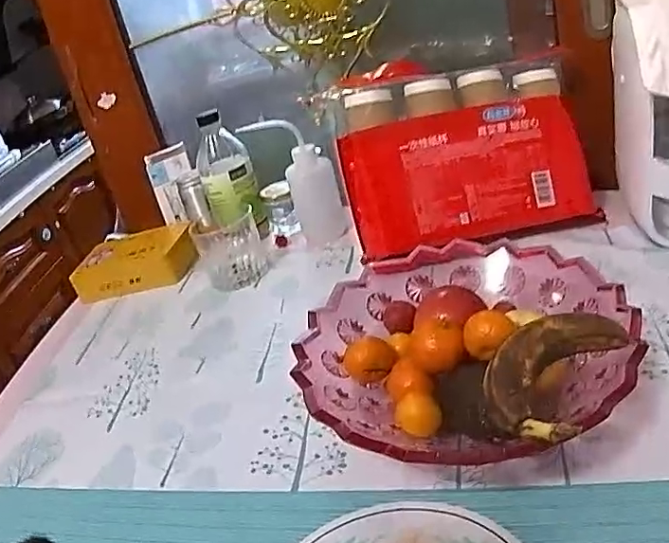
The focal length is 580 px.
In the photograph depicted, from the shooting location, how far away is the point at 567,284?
1.606 ft

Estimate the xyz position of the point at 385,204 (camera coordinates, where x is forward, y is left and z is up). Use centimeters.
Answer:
(65.1, -5.5, 7.7)

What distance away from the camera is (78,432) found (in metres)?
0.566

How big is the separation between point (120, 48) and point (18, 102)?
1.769 m

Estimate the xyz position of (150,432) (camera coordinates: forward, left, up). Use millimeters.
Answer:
(534, 184, -149)

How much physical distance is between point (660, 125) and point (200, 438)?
554 millimetres

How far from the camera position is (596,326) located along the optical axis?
0.388 m

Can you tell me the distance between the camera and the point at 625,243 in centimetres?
62.7

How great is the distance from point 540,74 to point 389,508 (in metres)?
0.524

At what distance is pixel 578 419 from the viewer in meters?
0.335

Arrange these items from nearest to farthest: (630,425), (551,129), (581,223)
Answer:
1. (630,425)
2. (551,129)
3. (581,223)

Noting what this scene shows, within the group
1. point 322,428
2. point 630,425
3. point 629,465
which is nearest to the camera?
point 629,465

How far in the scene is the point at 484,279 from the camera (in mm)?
541

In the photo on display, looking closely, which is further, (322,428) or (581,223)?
(581,223)

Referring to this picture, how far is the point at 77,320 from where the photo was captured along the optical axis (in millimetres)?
792

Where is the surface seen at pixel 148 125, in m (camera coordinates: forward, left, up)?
(0.876, 0.293, 0.245)

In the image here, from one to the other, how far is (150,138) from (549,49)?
59.4 cm

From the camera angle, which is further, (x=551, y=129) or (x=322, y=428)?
(x=551, y=129)

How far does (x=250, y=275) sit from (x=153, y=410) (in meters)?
0.231

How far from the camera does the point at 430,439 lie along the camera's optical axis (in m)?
0.413

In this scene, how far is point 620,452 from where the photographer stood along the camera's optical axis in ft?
1.246

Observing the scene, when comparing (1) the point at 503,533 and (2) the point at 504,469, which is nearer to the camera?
(1) the point at 503,533

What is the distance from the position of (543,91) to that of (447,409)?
425 millimetres
